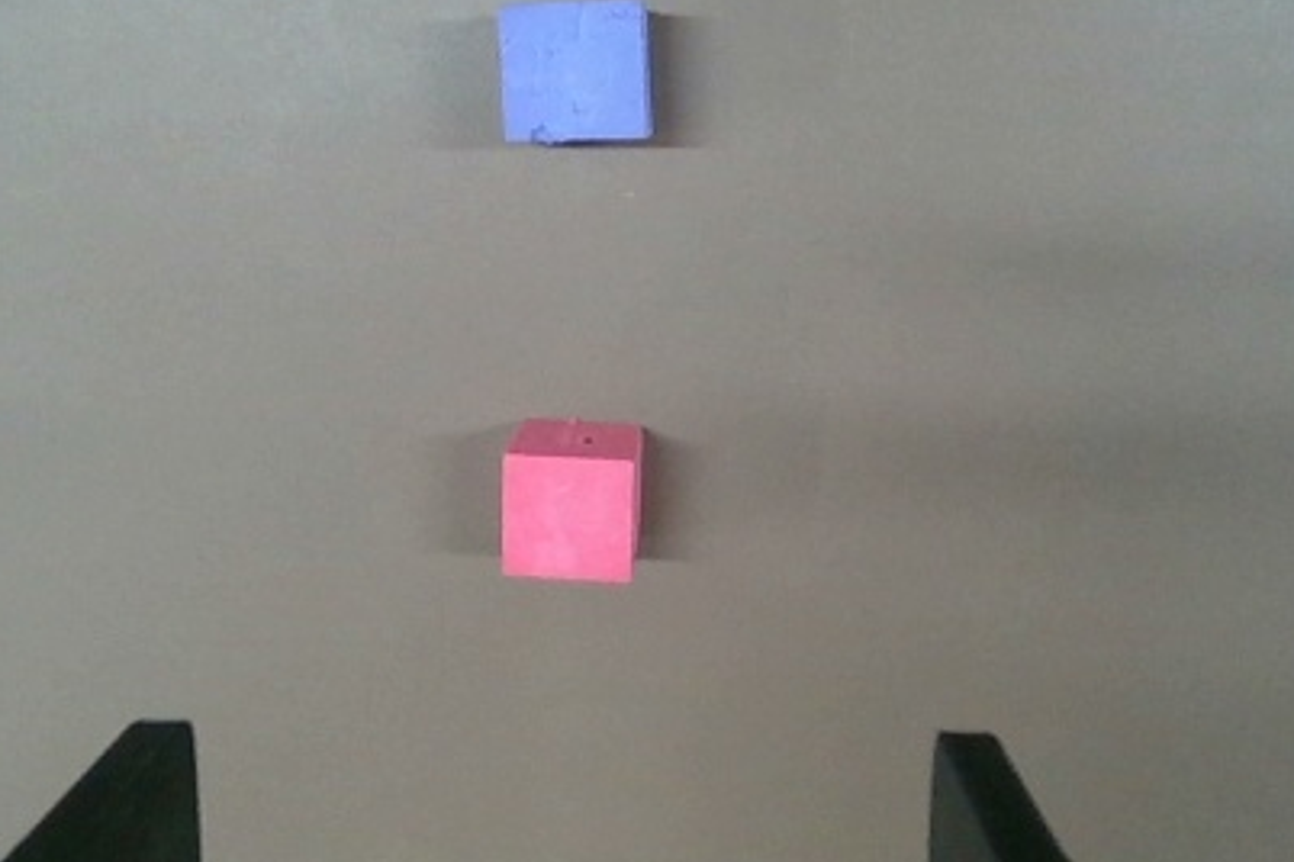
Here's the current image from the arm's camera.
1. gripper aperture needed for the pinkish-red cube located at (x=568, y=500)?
6.6 centimeters
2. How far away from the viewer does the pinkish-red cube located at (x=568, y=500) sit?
56.8 centimeters
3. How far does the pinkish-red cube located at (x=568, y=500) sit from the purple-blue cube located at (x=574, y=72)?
19.0 centimeters
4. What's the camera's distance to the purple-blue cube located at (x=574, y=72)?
53.2 centimeters
